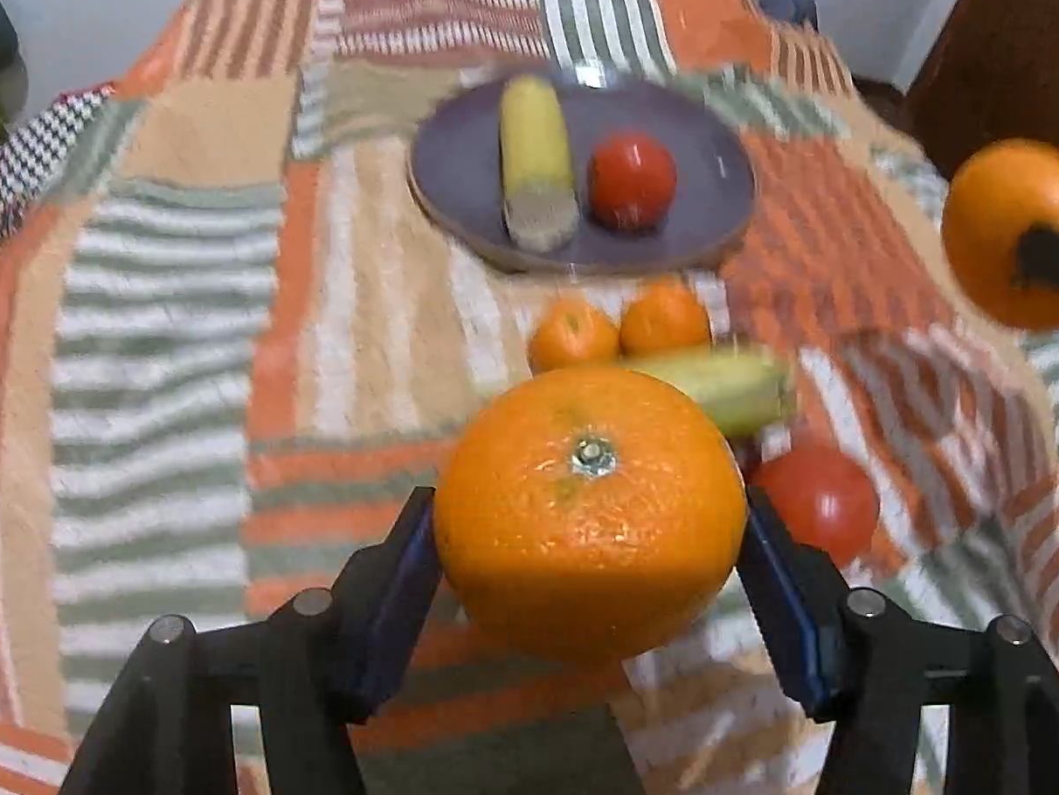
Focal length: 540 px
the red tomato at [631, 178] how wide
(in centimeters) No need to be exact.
4
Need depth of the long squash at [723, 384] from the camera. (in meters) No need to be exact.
0.18
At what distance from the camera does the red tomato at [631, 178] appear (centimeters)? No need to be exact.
25
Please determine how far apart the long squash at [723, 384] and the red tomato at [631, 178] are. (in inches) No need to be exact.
5
